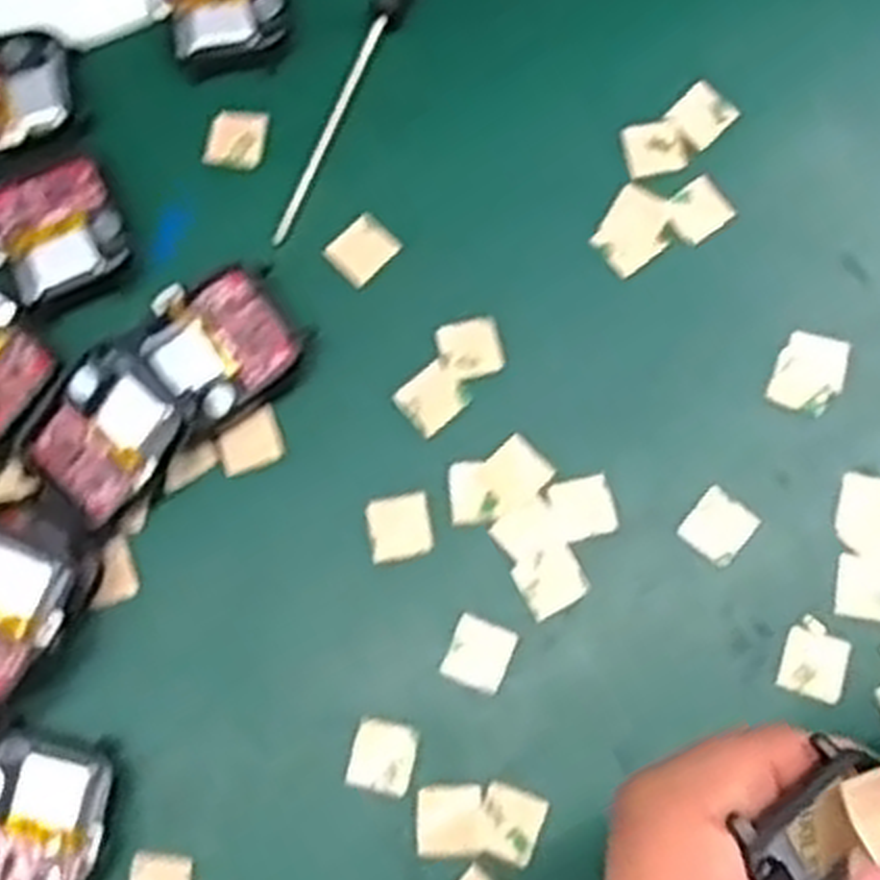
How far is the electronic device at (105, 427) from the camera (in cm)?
32.7
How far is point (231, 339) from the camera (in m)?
0.332
